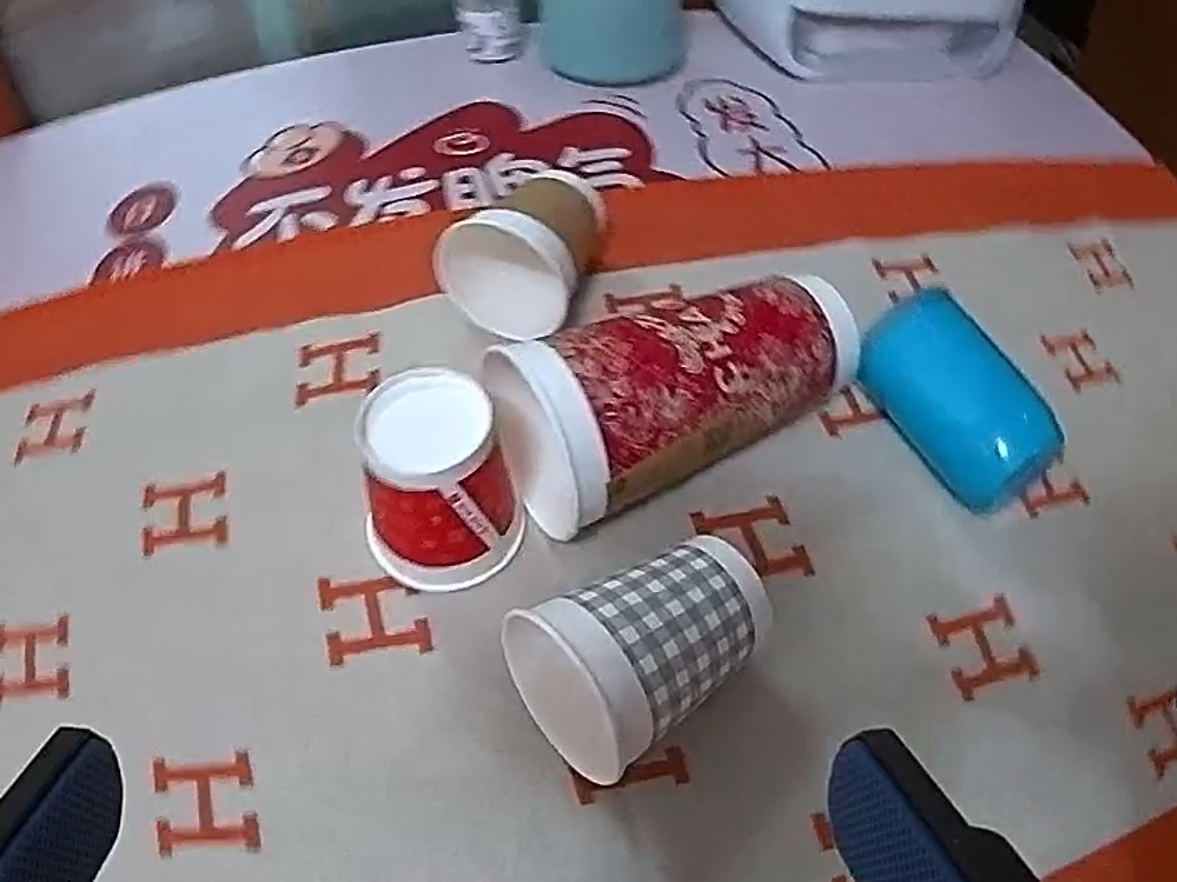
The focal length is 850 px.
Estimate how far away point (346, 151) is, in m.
0.577
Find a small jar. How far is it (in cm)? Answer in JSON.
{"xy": [489, 14], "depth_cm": 59.9}
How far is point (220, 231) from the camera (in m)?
0.537
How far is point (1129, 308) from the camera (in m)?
0.429
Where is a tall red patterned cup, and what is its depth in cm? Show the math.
Position in the image: (620, 406)
Endpoints: (657, 306), (704, 468)
Apparent size = √((704 − 657)² + (468 − 306)²) = 169 px
Physical size ≈ 7.1 cm
Distance from the camera = focal length × physical size / apparent size = 850 × 7.1 / 169 = 35.7 cm
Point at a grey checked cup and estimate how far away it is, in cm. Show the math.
Position in the image: (674, 612)
Endpoints: (637, 567), (715, 691)
Apparent size = √((715 − 637)² + (691 − 567)²) = 146 px
Physical size ≈ 5.4 cm
Distance from the camera = focal length × physical size / apparent size = 850 × 5.4 / 146 = 31.4 cm
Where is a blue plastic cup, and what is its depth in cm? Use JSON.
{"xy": [958, 400], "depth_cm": 34.1}
